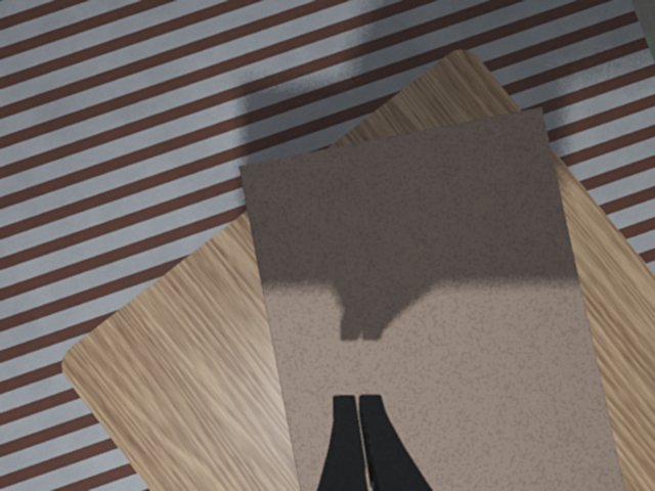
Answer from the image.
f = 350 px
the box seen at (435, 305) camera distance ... 16.0 cm
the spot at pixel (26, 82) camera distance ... 23.4 cm
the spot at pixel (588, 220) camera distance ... 23.0 cm
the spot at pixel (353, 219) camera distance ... 16.1 cm
